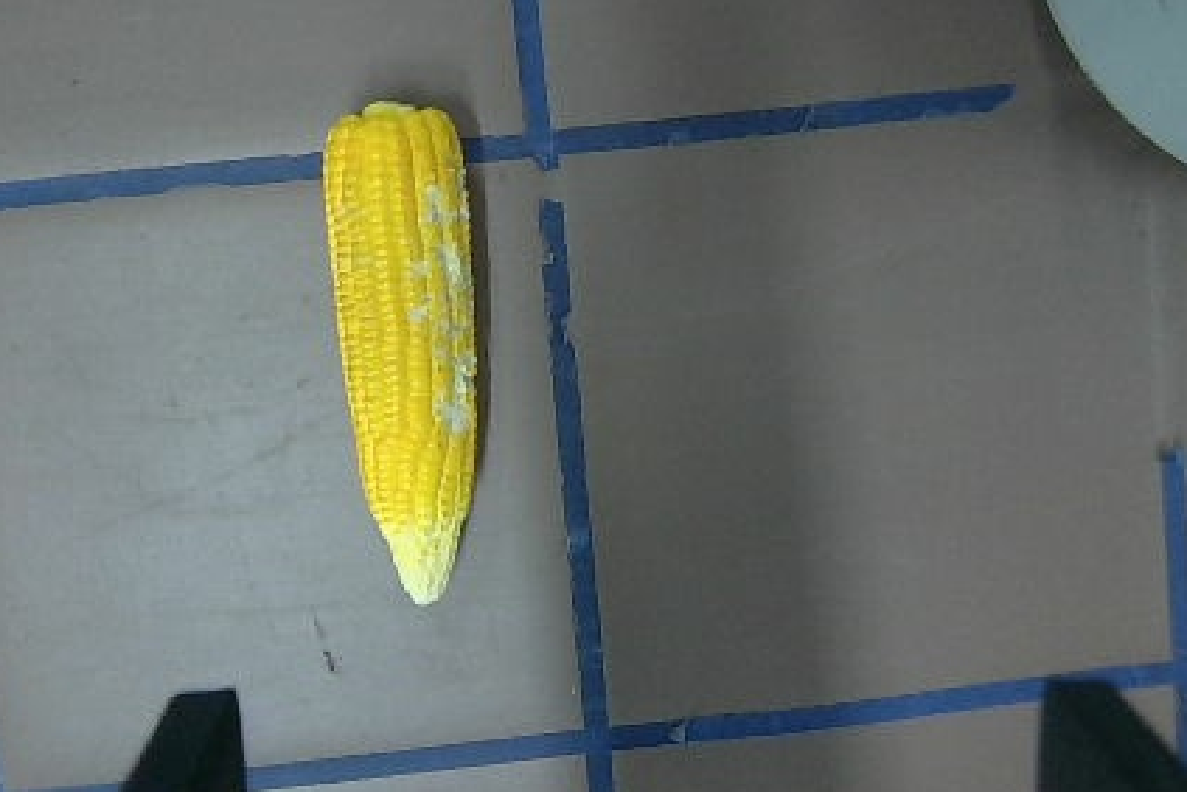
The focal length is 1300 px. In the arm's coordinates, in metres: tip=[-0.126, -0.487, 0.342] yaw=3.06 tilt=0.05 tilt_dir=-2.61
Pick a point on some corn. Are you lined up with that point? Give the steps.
Corn: at (405, 372)
Where the gripper would land: (525, 325)
Gap right in the picture ≈ -0.045 m
Gap up in the picture ≈ -0.011 m
Picture right, in the arm's axes = (cos(yaw), sin(yaw)) = (cos(3.06), sin(3.06)) = (-0.997, 0.082)
Picture up, in the arm's axes = (-sin(yaw), cos(yaw)) = (-0.082, -0.997)
Move = gap right × picture right + gap up × picture up = -0.045 × (-0.997, 0.082) + (-0.011) × (-0.082, -0.997) = (0.046, 0.007) m
Goal = tip + move = (-0.126, -0.487) + (0.046, 0.007) = (-0.080, -0.480) m
Distance to move = √(0.046² + 0.007²) = 0.047 m
Lined up (within 0.02 m)? 0.047 ≥ 0.02, so no
